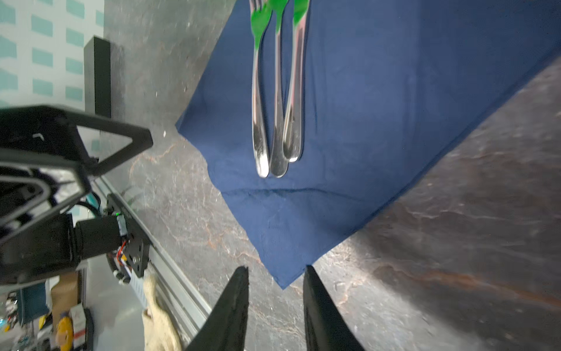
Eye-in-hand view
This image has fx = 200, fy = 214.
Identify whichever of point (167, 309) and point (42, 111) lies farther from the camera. point (167, 309)
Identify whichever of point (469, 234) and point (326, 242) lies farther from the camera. point (326, 242)
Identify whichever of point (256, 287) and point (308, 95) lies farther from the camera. point (256, 287)
